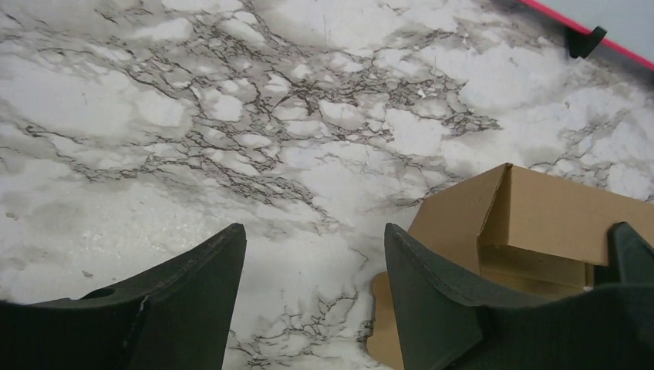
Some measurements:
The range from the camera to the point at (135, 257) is 0.209 m.
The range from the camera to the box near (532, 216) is 0.197 m.
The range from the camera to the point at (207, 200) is 0.229 m.
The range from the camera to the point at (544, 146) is 0.337 m.
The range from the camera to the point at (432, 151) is 0.294 m.
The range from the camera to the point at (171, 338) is 0.079 m.
